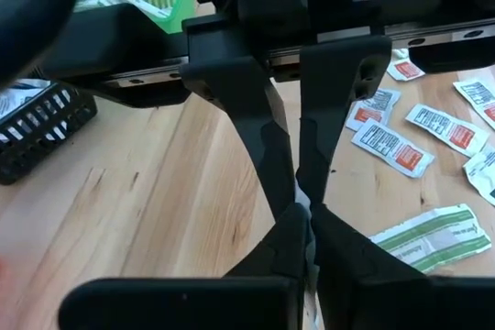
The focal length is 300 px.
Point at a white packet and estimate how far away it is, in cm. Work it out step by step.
Pixel: (381, 141)
Edge pixels: (360, 129), (426, 169)
Apparent span = sqrt((426 - 360)^2 + (169 - 129)^2) = 77 px
Real span ≈ 6.1 cm
Depth = focal length * real span / apparent span = 300 * 6.1 / 77 = 23.8 cm
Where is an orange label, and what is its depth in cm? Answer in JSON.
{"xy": [410, 156], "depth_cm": 23.9}
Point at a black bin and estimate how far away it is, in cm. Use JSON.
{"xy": [28, 133], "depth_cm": 20.7}
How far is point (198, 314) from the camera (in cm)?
3.6
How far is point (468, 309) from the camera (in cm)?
3.6
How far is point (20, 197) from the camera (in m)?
0.216
